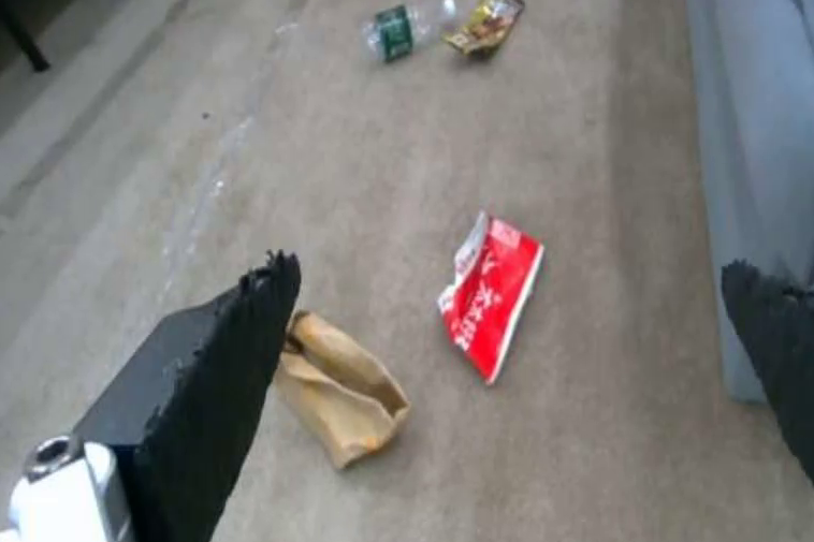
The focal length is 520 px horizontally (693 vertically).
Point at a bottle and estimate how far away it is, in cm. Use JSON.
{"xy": [404, 26], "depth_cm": 92.8}
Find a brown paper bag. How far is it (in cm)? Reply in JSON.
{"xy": [336, 385], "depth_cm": 55.4}
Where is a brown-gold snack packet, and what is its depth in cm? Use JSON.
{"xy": [487, 29], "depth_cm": 96.3}
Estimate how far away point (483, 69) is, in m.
0.92
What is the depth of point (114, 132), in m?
0.94
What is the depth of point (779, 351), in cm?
10.5
